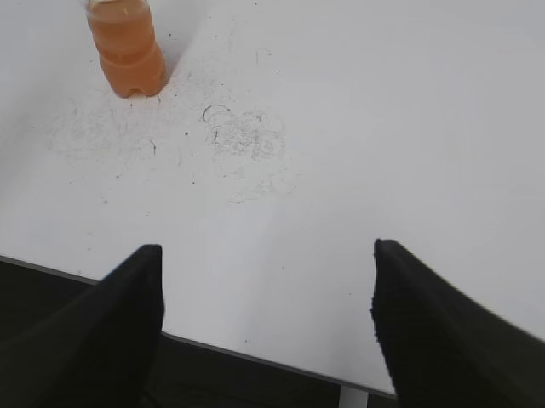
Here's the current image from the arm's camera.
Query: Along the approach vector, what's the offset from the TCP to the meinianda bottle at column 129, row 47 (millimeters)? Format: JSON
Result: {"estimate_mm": 300}
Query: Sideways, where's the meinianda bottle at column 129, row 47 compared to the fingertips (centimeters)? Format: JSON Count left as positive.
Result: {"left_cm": 12.1}
